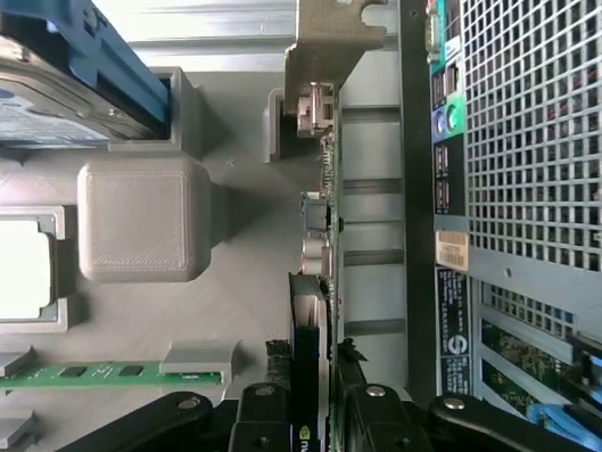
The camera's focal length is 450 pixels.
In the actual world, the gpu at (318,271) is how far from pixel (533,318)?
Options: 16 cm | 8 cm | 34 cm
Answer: 8 cm
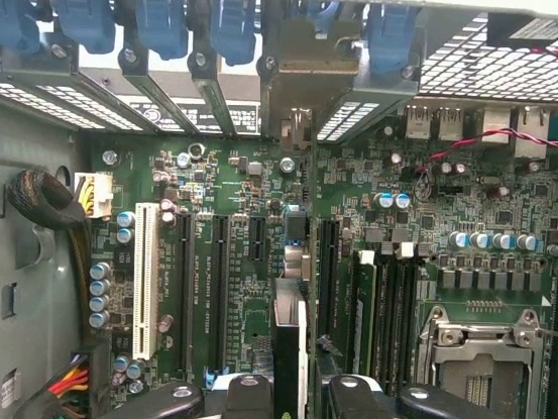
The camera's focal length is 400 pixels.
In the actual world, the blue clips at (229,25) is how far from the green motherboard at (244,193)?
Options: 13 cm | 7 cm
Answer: 13 cm
